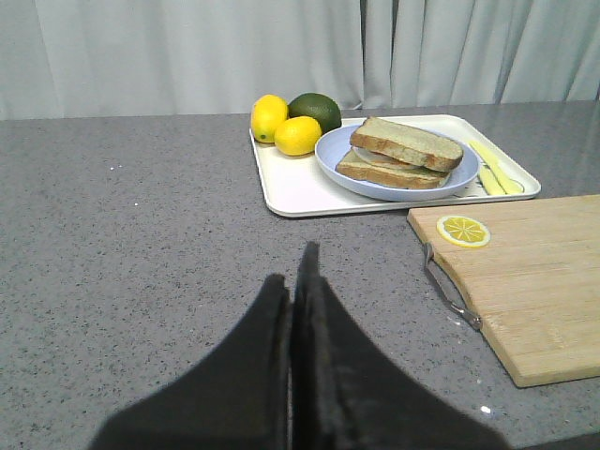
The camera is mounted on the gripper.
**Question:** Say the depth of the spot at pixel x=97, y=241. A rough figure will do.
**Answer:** 20 inches.

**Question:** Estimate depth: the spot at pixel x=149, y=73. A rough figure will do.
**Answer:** 30 inches.

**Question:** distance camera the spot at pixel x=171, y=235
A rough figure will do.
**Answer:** 21 inches.

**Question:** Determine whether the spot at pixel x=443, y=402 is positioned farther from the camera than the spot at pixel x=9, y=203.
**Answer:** No.

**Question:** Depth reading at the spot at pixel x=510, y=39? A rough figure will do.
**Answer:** 34 inches.

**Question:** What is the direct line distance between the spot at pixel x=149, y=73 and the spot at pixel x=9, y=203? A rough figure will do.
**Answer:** 12 inches.

